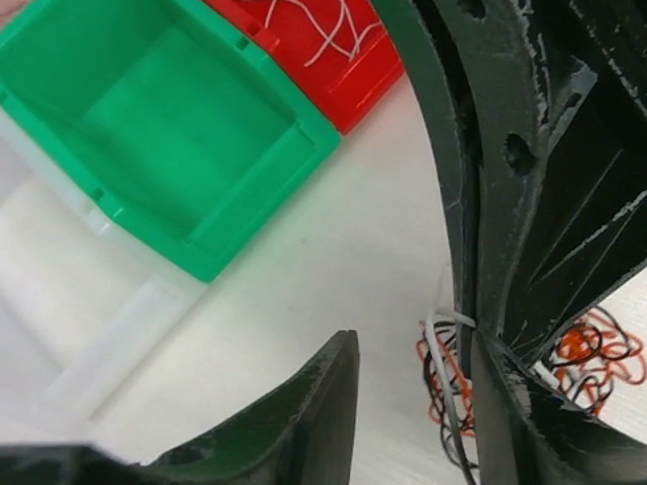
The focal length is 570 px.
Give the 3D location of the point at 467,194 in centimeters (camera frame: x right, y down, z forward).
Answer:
(3.4, -1.1, 13.3)

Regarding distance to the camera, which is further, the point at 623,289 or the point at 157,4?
the point at 157,4

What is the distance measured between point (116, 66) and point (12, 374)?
21.2cm

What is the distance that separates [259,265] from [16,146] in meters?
0.150

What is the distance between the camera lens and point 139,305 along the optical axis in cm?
35.2

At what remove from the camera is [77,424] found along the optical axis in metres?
0.389

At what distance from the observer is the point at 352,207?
371mm

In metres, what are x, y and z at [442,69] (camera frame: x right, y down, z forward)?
(0.024, -0.035, 0.115)

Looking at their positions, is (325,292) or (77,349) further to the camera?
(77,349)

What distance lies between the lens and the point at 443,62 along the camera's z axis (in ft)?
0.373

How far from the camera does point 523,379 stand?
0.328 feet

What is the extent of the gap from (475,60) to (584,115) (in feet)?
0.108

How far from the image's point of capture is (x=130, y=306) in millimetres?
352

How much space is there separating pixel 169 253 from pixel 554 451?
0.968 ft

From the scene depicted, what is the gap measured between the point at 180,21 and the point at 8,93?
11.6 cm

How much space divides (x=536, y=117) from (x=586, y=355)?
0.253 m

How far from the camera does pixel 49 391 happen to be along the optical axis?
0.351 m

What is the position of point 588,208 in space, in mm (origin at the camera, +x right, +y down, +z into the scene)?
(66, -9, 134)

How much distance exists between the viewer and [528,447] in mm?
73

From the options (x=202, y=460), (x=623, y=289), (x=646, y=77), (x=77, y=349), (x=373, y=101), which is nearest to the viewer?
(x=202, y=460)

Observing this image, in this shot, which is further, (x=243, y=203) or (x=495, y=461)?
(x=243, y=203)

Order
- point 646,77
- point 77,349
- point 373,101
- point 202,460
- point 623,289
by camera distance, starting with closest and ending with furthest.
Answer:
point 202,460 < point 646,77 < point 623,289 < point 373,101 < point 77,349

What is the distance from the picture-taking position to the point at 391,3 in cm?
11.3
